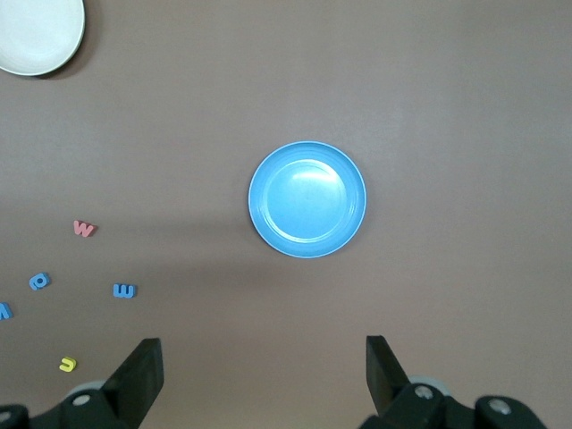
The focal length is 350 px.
- the surface at <79, 239> distance to camera (cm): 61.9
- the surface at <392, 82> z distance from camera (cm): 57.5
- the surface at <185, 248> depth from viewpoint (cm): 61.7
- the surface at <247, 83> range from camera (cm): 58.2
- depth reading for the surface at <521, 169> (cm): 58.6
